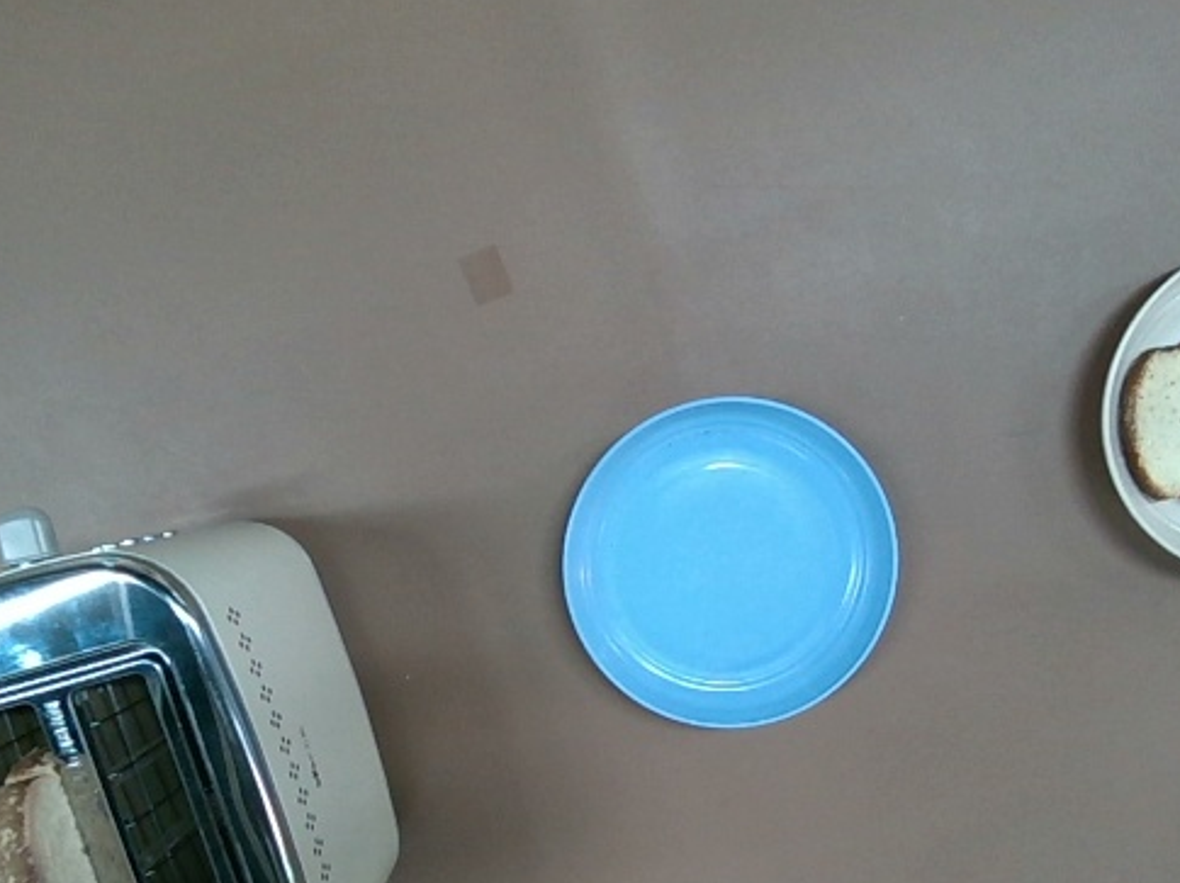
Q: If I add a logo on one half, which half makes it overlap the toaster, right or left?
Options: left | right
A: left
Q: Would pulling the toaster to the right bring it closer to the centre of the photo?
Options: yes | no
A: yes
